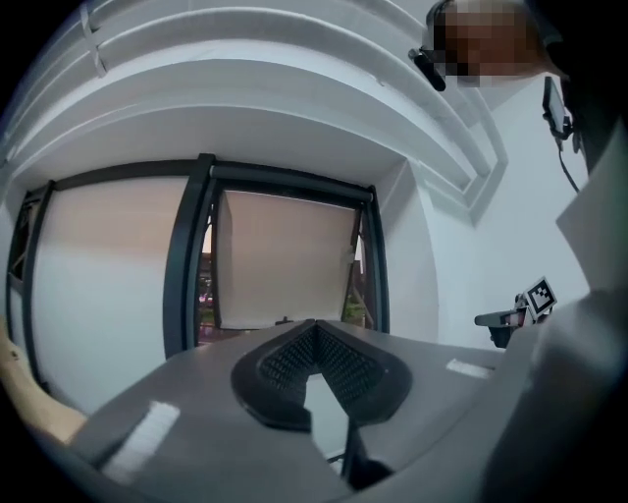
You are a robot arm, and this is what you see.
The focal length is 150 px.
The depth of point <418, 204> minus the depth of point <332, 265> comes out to -0.357 metres.
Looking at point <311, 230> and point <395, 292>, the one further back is point <311, 230>.
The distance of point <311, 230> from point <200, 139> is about 0.723 metres.
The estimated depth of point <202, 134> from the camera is 0.445 metres.
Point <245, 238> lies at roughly 0.734 metres from the camera.
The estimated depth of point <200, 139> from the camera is 0.465 metres.
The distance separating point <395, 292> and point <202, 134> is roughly 1.136 metres.
